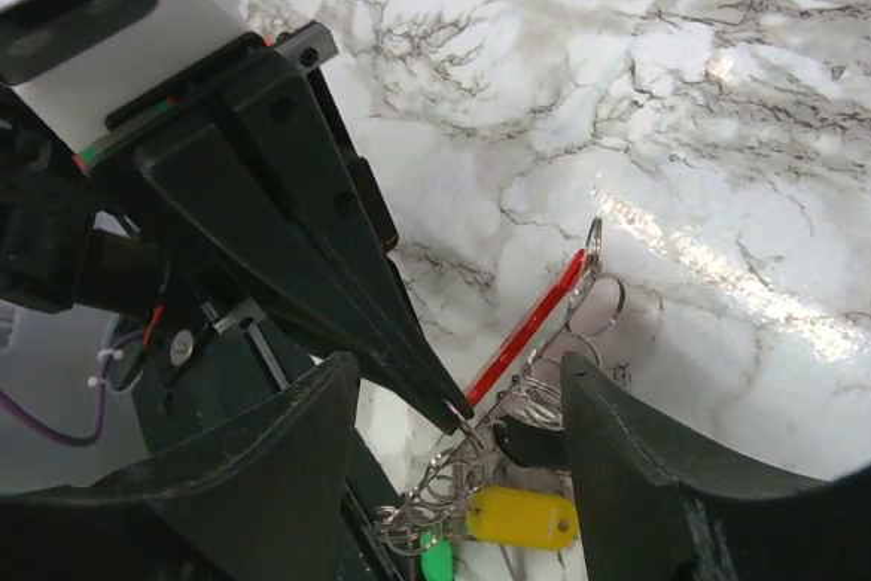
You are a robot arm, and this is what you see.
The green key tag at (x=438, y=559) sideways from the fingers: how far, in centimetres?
Approximately 1.3 cm to the left.
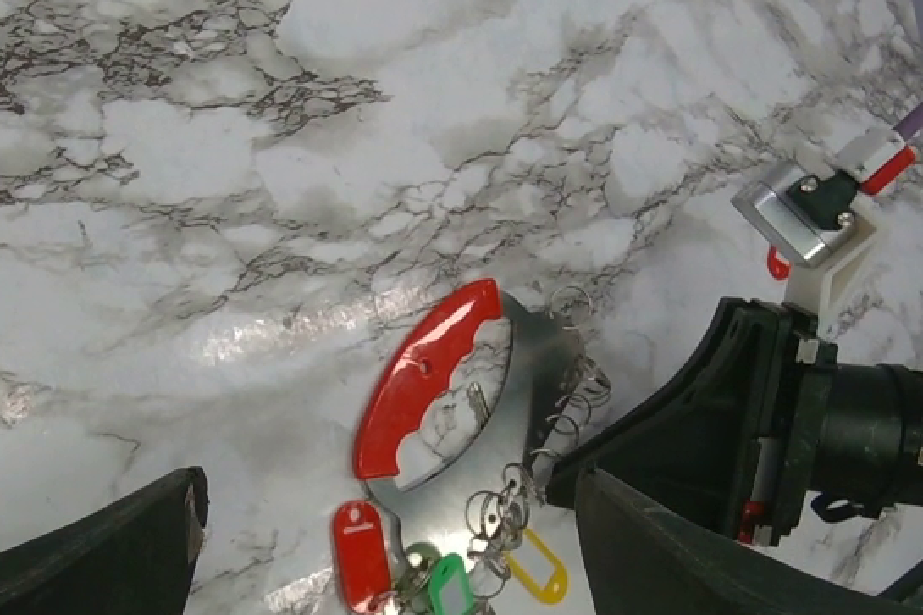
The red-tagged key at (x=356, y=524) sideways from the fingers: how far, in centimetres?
Approximately 1.9 cm to the left.
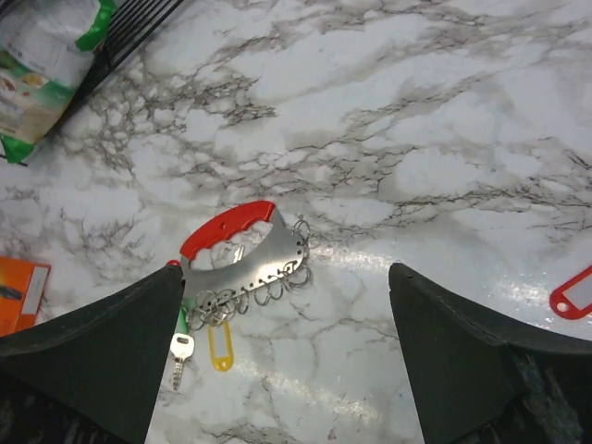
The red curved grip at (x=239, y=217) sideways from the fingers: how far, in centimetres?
Approximately 5.2 cm to the left.
